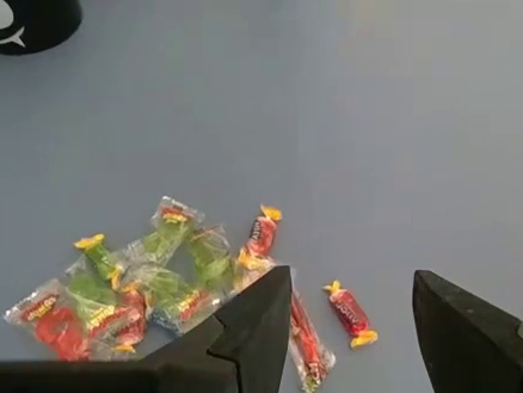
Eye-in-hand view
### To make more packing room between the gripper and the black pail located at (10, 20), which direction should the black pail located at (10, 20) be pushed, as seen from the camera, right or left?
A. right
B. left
B

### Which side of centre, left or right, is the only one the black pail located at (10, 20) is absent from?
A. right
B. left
A

